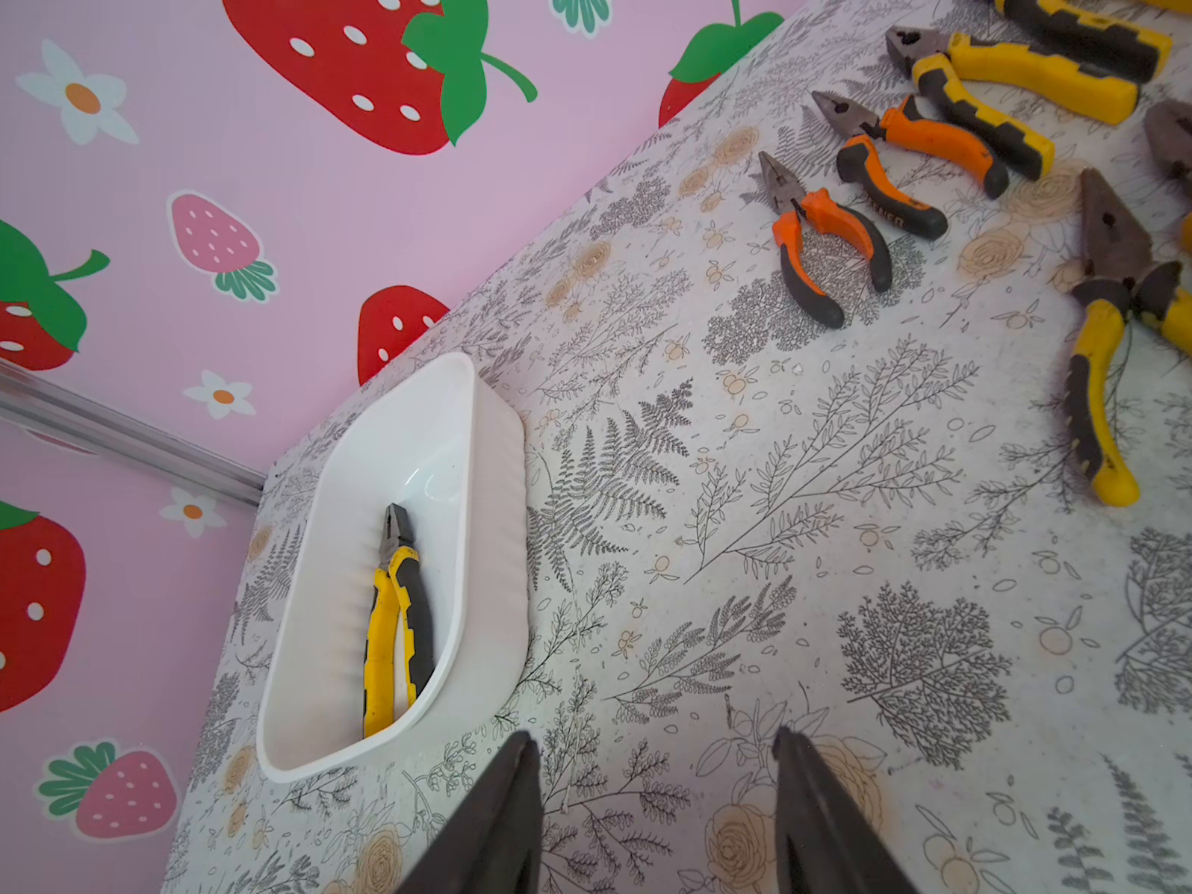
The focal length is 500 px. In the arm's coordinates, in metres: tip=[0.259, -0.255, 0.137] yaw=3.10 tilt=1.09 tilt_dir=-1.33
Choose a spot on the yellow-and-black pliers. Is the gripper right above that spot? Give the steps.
Yellow-and-black pliers: pixel (1128, 287)
Where the gripper would land: (830, 770)
Offset right in the picture ≈ 0.147 m
Offset up in the picture ≈ 0.154 m
Picture right, in the arm's axes = (cos(yaw), sin(yaw)) = (cos(3.10), sin(3.10)) = (-0.999, 0.042)
Picture up, in the arm's axes = (-sin(yaw), cos(yaw)) = (-0.042, -0.999)
Move = offset right · picture right + offset up · picture up = 0.147 · (-0.999, 0.042) + 0.154 · (-0.042, -0.999) = (-0.153, -0.148) m
Target = tip + move = (0.259, -0.255) + (-0.153, -0.148) = (0.106, -0.403) m
Distance to move = √((-0.153)² + (-0.148)²) = 0.213 m
Lined up (within 0.02 m)? 0.213 ≥ 0.02, so no
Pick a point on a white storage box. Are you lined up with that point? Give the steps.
White storage box: pixel (430, 452)
Where the gripper would land: (830, 770)
Offset right in the picture ≈ -0.286 m
Offset up in the picture ≈ 0.216 m
Picture right, in the arm's axes = (cos(yaw), sin(yaw)) = (cos(3.10), sin(3.10)) = (-0.999, 0.042)
Picture up, in the arm's axes = (-sin(yaw), cos(yaw)) = (-0.042, -0.999)
Move = offset right · picture right + offset up · picture up = -0.286 · (-0.999, 0.042) + 0.216 · (-0.042, -0.999) = (0.277, -0.228) m
Target = tip + move = (0.259, -0.255) + (0.277, -0.228) = (0.536, -0.483) m
Distance to move = √(0.277² + (-0.228)²) = 0.359 m
Lined up (within 0.02 m)? 0.359 ≥ 0.02, so no
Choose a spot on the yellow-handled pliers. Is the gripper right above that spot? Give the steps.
Yellow-handled pliers: pixel (400, 599)
Where the gripper would land: (830, 770)
Offset right in the picture ≈ -0.265 m
Offset up in the picture ≈ 0.097 m
Picture right, in the arm's axes = (cos(yaw), sin(yaw)) = (cos(3.10), sin(3.10)) = (-0.999, 0.042)
Picture up, in the arm's axes = (-sin(yaw), cos(yaw)) = (-0.042, -0.999)
Move = offset right · picture right + offset up · picture up = -0.265 · (-0.999, 0.042) + 0.097 · (-0.042, -0.999) = (0.261, -0.108) m
Target = tip + move = (0.259, -0.255) + (0.261, -0.108) = (0.520, -0.363) m
Distance to move = √(0.261² + (-0.108)²) = 0.282 m
Lined up (within 0.02 m)? 0.282 ≥ 0.02, so no
